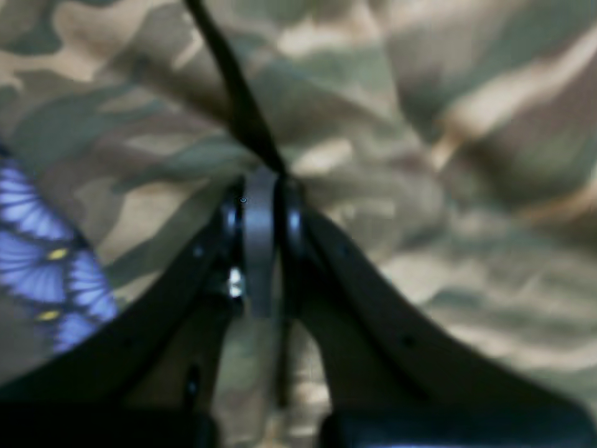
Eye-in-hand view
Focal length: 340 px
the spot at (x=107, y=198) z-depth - 11 centimeters
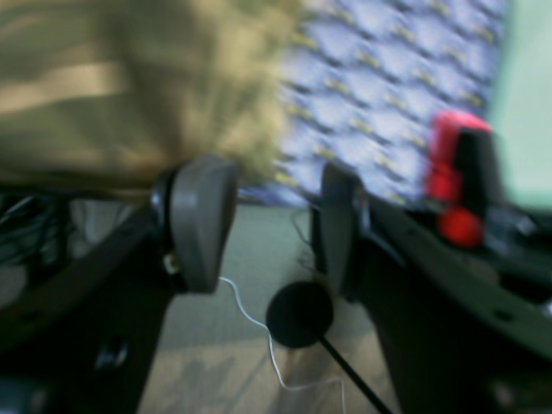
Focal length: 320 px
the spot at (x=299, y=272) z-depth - 97 centimeters
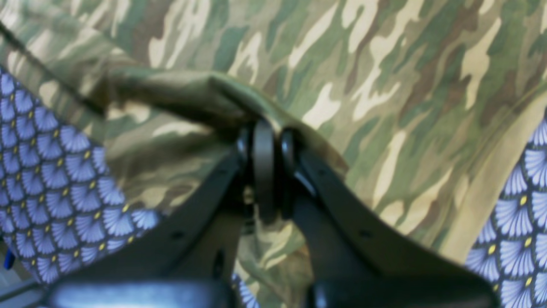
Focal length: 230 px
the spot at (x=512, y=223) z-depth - 16 centimeters
